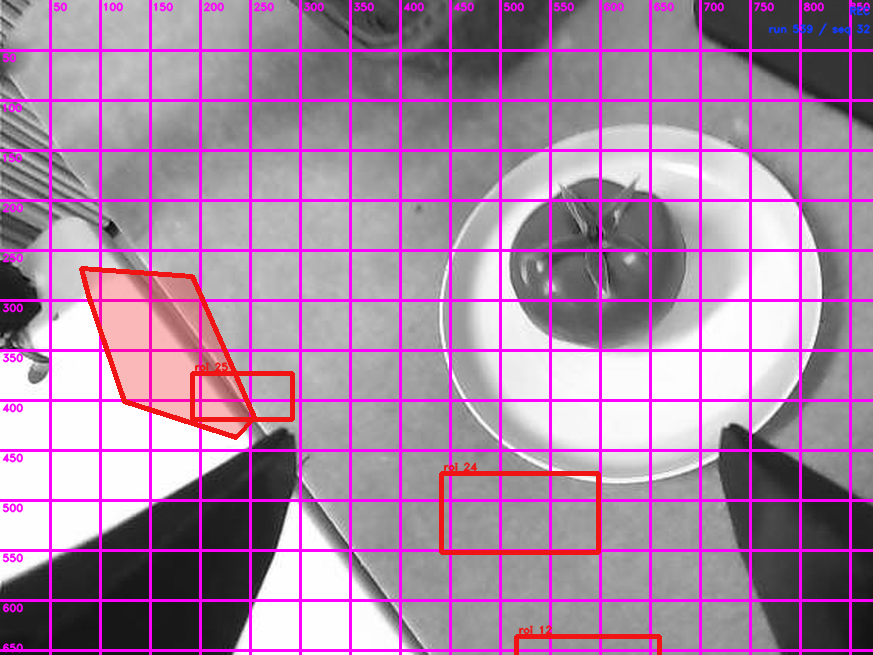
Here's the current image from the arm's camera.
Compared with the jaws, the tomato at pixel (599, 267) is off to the right.
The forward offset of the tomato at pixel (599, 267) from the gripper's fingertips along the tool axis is 176 mm.
